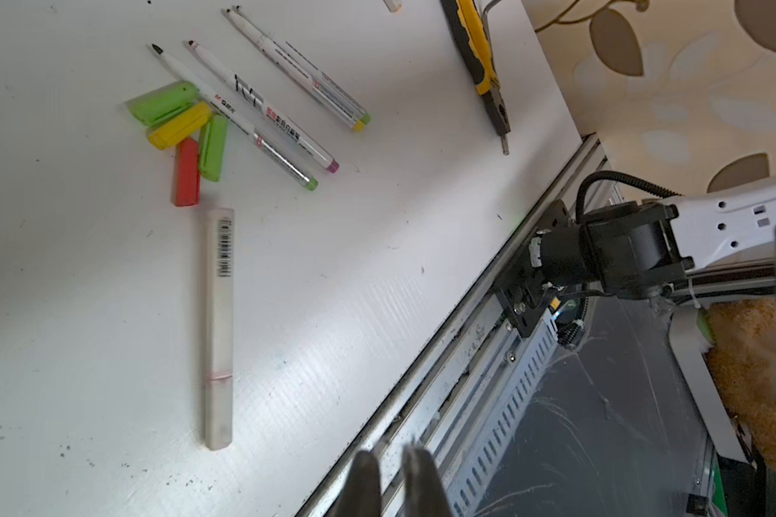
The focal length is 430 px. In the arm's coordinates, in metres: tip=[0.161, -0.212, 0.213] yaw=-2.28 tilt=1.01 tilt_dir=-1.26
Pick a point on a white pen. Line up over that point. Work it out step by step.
White pen: pixel (200, 50)
Spot straight below the gripper: (155, 429)
Error right in the image ≈ -0.012 m, after correcting for the viewing angle (in raw pixels, the point is right of the landing spot)
Error up in the image ≈ 0.226 m
Image right, in the arm's axes = (cos(yaw), sin(yaw)) = (cos(-2.28), sin(-2.28)) = (-0.651, -0.759)
Image up, in the arm's axes = (-sin(yaw), cos(yaw)) = (0.759, -0.651)
Move = error right * image right + error up * image up = -0.012 * (-0.651, -0.759) + 0.226 * (0.759, -0.651) = (0.179, -0.138) m
Goal = tip + move = (0.161, -0.212) + (0.179, -0.138) = (0.340, -0.350) m
Length of the move = sqrt(0.179^2 + (-0.138)^2) = 0.226 m
Lined up already (within 0.02 m)? 0.226 >= 0.02, so no
